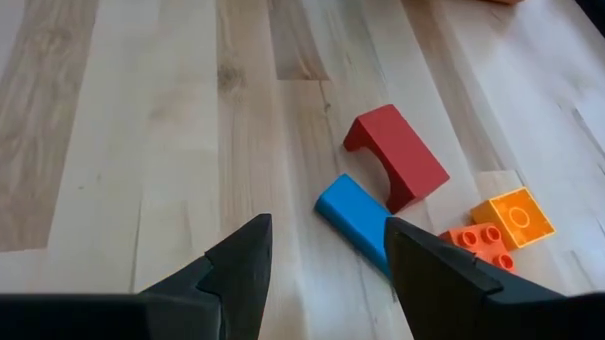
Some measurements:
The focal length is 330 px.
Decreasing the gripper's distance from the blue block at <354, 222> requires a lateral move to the right.
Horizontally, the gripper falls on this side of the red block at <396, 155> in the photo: left
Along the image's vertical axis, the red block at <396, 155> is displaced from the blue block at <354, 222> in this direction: up.
